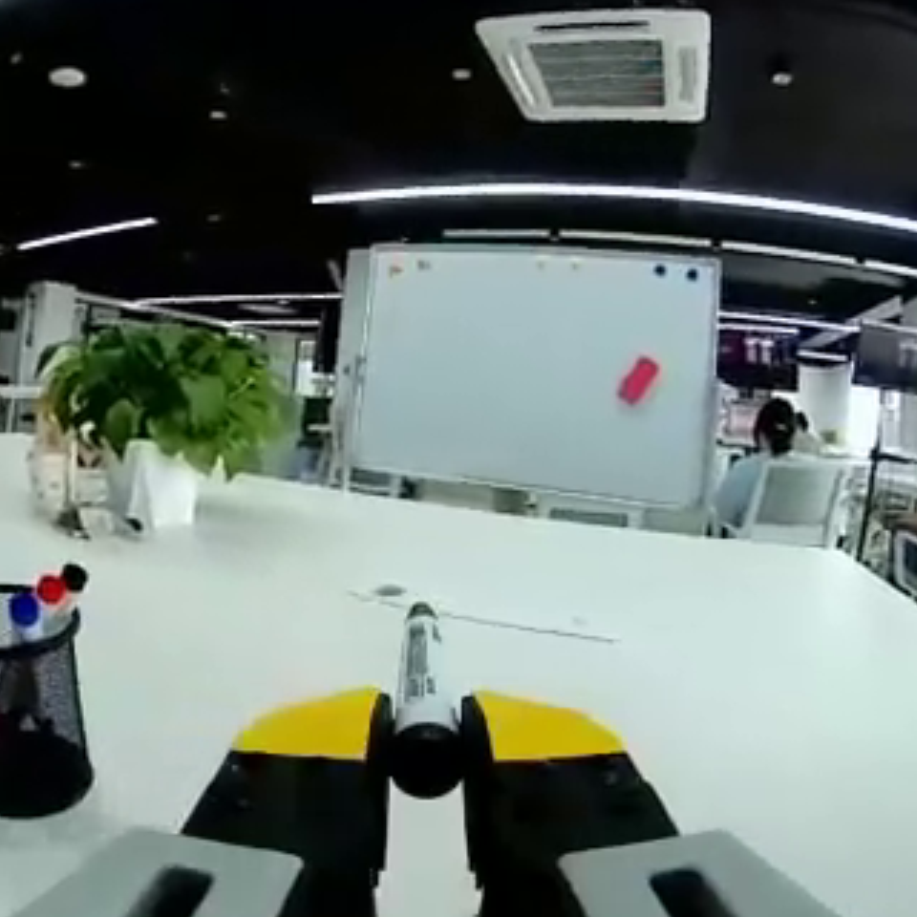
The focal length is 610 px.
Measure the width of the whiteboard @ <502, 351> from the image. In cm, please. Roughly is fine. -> Looks like 58 centimeters.
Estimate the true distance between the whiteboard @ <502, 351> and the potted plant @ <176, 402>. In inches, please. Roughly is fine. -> Roughly 35 inches.
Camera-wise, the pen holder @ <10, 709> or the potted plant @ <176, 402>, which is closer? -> Pretty sure it's the pen holder.
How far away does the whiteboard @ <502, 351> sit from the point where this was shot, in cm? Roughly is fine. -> 146 centimeters or so.
